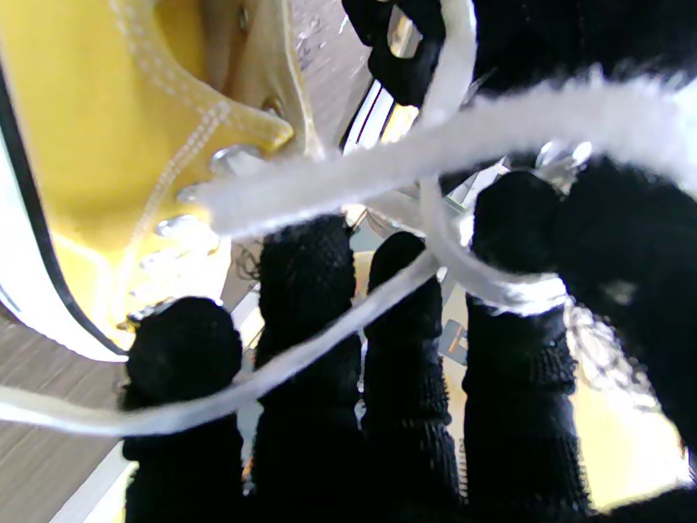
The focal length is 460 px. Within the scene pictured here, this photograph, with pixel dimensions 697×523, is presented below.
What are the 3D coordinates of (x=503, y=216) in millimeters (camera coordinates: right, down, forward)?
(32, -9, 92)

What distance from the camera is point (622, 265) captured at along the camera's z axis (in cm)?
6.6

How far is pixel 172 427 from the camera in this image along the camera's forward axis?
9.4cm

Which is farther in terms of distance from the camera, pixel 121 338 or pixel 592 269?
pixel 121 338

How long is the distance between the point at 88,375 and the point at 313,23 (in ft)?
0.792

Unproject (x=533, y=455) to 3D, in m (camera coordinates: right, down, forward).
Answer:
(0.044, 0.046, 0.107)

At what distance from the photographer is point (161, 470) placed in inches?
3.76

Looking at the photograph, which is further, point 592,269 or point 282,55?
point 282,55

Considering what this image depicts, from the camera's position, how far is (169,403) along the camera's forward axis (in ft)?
0.299

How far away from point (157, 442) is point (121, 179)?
0.195 feet

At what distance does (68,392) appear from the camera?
0.262 metres

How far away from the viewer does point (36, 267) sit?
12.3cm

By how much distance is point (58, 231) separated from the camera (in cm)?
11.4

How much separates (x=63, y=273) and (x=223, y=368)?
6.4 cm

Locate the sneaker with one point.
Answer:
[105,115]

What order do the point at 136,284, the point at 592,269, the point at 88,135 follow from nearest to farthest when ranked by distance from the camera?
the point at 592,269 → the point at 88,135 → the point at 136,284

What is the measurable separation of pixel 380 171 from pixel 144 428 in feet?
0.235

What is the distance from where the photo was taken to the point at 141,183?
0.359 feet
